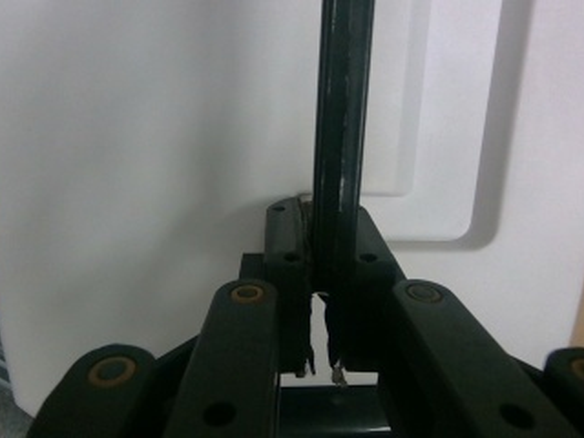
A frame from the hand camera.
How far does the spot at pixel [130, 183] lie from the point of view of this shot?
About 10.5 centimeters.

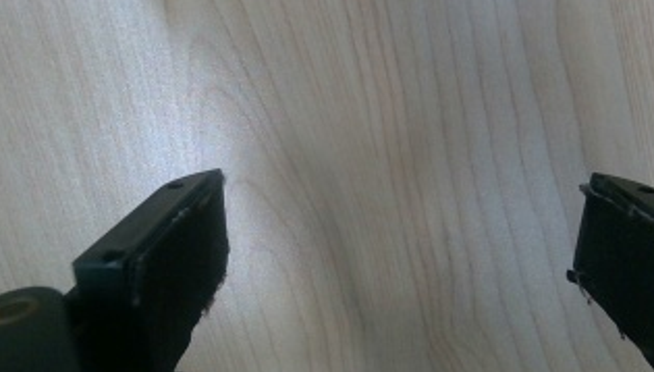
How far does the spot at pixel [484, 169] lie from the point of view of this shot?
About 14.3 centimeters.

